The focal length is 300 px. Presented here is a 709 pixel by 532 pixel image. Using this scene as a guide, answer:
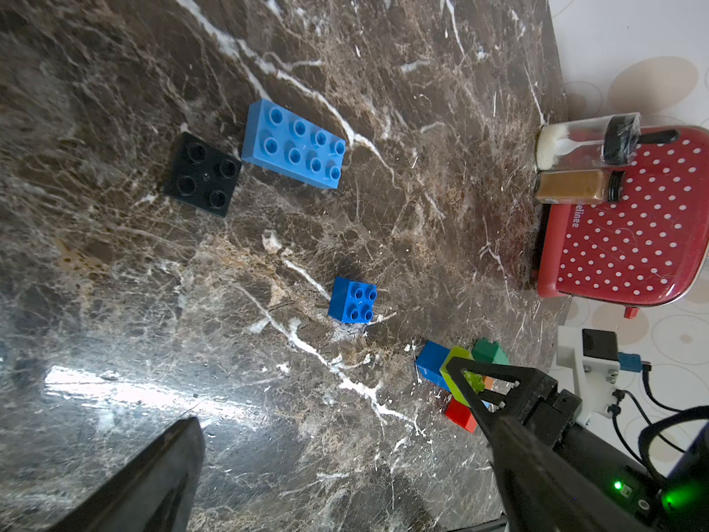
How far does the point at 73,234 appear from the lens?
0.14 metres

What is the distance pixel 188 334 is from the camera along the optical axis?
179 millimetres

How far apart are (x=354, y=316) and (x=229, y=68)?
0.579 feet

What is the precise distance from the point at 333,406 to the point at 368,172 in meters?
0.20

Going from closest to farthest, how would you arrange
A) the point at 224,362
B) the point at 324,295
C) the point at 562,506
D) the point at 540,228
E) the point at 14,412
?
1. the point at 562,506
2. the point at 14,412
3. the point at 224,362
4. the point at 324,295
5. the point at 540,228

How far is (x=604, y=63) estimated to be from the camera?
0.51m

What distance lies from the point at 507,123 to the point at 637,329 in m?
0.67

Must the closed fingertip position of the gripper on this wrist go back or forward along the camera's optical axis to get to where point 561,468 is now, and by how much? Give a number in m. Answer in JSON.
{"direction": "back", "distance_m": 0.022}

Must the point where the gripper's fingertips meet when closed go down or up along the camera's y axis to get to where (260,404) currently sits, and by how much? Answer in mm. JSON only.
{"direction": "down", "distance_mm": 47}

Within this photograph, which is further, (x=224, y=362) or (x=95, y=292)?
(x=224, y=362)

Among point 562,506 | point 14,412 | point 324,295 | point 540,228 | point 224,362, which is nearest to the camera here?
point 562,506

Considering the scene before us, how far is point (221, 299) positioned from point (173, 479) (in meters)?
0.12

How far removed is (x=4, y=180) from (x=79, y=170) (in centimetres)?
2.5

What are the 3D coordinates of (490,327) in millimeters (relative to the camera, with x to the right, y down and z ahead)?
(215, 92, 480)

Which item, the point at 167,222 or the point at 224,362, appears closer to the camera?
the point at 167,222

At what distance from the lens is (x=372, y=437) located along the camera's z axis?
32.1 centimetres

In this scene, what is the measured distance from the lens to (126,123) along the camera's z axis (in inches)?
5.63

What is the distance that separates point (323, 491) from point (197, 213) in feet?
0.87

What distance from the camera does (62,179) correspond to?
0.430ft

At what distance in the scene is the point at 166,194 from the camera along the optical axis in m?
0.14

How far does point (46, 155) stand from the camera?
0.415ft

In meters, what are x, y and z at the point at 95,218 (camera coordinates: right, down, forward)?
(-0.127, -0.022, 0.141)

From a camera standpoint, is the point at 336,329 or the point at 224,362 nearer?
the point at 224,362

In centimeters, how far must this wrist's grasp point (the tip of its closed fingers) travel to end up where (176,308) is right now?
13.0

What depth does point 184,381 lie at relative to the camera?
0.597 feet

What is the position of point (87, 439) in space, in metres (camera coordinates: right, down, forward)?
(-0.143, 0.087, 0.153)

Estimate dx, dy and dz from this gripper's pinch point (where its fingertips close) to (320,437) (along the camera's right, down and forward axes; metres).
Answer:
(-0.028, 0.095, 0.174)
